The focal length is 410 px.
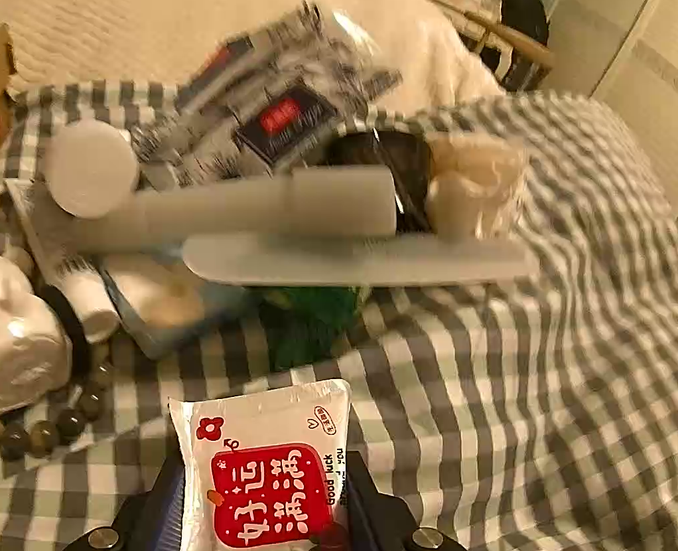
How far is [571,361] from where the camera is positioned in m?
0.188

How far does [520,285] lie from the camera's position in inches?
7.45

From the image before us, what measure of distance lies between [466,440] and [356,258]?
0.078m

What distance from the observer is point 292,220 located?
0.451 feet

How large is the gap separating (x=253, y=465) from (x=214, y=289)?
0.239ft

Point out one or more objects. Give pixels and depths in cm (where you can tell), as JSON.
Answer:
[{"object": "crumpled bag", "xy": [477, 183], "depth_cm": 17.7}, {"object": "white tube", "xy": [252, 209], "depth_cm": 13.6}, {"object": "comb", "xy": [359, 262], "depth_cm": 14.9}, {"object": "bead bracelet", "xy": [47, 427]}]

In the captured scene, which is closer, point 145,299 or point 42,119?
point 145,299

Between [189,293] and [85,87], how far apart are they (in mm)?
178

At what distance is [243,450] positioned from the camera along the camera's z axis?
0.101 meters

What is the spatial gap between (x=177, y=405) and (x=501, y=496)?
13.3 centimetres

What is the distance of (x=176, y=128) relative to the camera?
0.498 feet

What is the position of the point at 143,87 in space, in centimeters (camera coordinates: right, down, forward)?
(-11.7, -12.8, 22.3)

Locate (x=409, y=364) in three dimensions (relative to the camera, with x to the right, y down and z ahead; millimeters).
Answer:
(26, 31, 143)

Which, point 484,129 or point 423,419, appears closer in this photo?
point 423,419

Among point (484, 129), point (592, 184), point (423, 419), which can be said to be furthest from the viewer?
point (484, 129)

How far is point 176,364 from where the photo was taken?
145 millimetres

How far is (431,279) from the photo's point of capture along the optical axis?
0.158 meters

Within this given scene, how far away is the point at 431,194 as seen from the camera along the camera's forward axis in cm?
18.1
